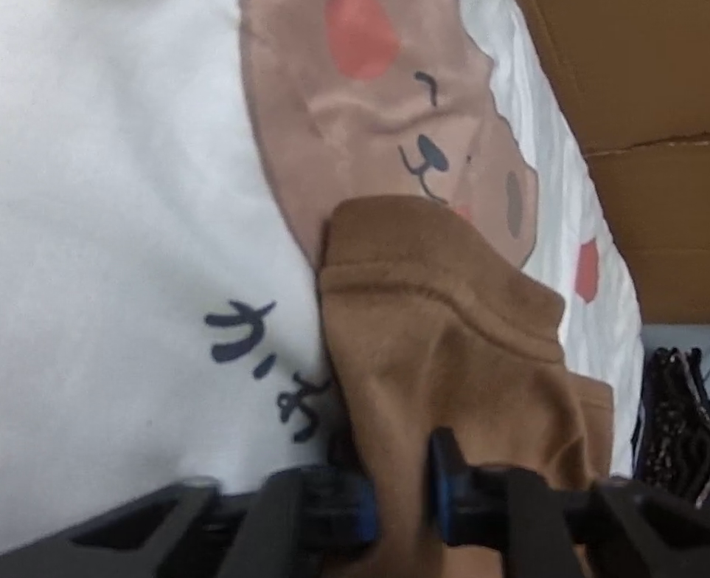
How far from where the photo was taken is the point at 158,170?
0.342 feet

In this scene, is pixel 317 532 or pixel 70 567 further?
pixel 317 532

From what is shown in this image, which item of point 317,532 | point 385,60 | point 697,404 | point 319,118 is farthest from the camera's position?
point 697,404

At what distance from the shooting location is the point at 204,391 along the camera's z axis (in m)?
0.110

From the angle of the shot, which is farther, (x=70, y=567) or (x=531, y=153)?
(x=531, y=153)

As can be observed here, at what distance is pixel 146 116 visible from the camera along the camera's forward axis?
102 mm

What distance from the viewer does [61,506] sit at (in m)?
0.080

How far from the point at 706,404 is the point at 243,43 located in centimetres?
55.0

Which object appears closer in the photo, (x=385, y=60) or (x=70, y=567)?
(x=70, y=567)

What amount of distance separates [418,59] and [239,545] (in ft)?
0.577

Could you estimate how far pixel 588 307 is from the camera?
0.392 metres

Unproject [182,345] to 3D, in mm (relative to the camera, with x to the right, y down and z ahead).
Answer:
(-35, 11, 106)

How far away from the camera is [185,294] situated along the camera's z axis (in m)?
0.108

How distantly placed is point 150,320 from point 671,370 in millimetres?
575

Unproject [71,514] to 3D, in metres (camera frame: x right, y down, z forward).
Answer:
(-0.051, 0.039, 0.081)

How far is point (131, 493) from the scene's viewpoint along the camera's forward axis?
9.2cm

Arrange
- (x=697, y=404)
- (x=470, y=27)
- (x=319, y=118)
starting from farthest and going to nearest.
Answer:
(x=697, y=404)
(x=470, y=27)
(x=319, y=118)

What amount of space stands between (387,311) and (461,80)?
130mm

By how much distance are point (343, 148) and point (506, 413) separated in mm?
100

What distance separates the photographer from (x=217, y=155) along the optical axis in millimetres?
117

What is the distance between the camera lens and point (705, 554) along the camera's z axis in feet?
0.192

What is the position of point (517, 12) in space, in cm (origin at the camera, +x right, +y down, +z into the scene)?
(10.5, -18.7, 32.2)

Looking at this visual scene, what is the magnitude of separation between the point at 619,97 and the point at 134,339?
1.514ft
